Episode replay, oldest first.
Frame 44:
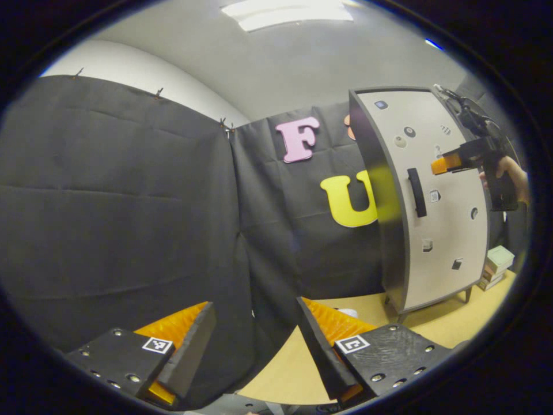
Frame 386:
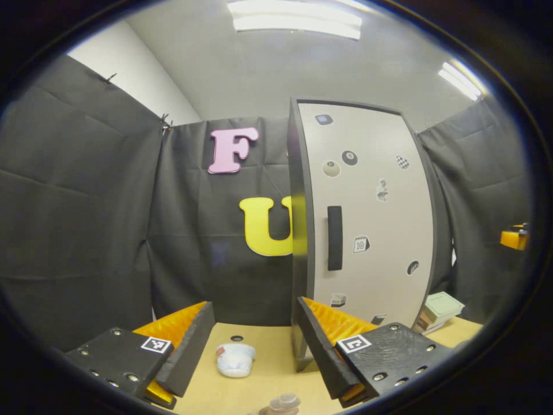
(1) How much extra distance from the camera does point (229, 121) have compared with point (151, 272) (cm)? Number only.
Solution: 33.5
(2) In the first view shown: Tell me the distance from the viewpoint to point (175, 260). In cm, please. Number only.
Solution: 64.2
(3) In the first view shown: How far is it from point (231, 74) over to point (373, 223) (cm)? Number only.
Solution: 240.4
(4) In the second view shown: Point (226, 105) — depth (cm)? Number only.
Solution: 221.1
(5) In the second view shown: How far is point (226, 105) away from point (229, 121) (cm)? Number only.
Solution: 155.9
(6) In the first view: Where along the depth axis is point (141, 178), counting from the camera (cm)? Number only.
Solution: 58.4
